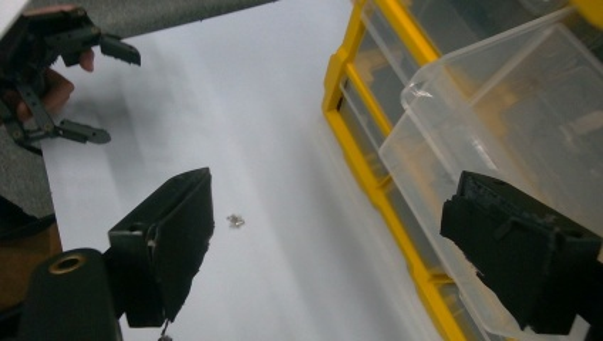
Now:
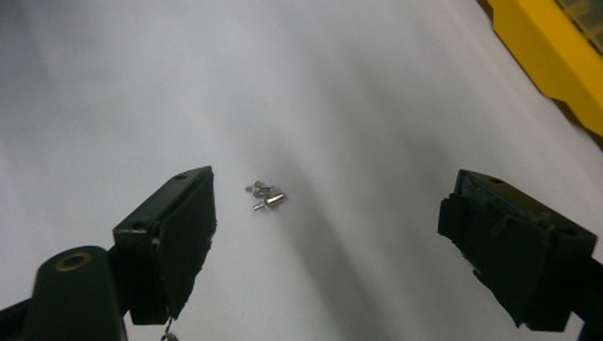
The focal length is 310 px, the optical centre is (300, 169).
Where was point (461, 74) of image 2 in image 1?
[328, 176]
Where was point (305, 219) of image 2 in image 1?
[251, 233]
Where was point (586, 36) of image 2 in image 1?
[369, 168]
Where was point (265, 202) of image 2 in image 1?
[235, 224]
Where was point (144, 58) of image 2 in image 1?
[186, 154]
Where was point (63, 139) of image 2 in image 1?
[144, 188]
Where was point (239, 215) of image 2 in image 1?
[222, 229]
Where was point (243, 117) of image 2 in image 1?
[229, 185]
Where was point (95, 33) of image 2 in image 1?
[164, 140]
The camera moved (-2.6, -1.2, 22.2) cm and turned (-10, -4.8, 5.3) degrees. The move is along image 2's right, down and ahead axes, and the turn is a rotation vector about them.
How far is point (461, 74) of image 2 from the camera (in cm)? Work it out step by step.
Same point in image 1: (328, 176)
Lens distortion: small
With the camera's turn undone = (328, 176) rotated by (10, 4.8, -5.3) degrees = (353, 117)
Parallax in x = 353 - 461 = -108 px
Pixels from centre = 353 - 300 = 53 px
Depth = (focal length · move right - pixels from centre · move ahead) / parallax = (310 · (-2.6) - 53 · 22.2) / (-108) = (-806 - 1176.6) / (-108) = -1982.6 / (-108) = 18.4 cm
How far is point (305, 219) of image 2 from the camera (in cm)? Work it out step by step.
Same point in image 1: (251, 233)
Lens distortion: small
With the camera's turn undone = (251, 233) rotated by (10, 4.8, -5.3) degrees = (282, 181)
Parallax in y = 181 - 219 = -38 px
Pixels from centre = 181 - 169 = 12 px
Depth = (focal length · move down - pixels from centre · move ahead) / parallax = (310 · (-1.2) - 12 · 22.2) / (-38) = (-372 - 266.4) / (-38) = -638.4 / (-38) = 16.8 cm
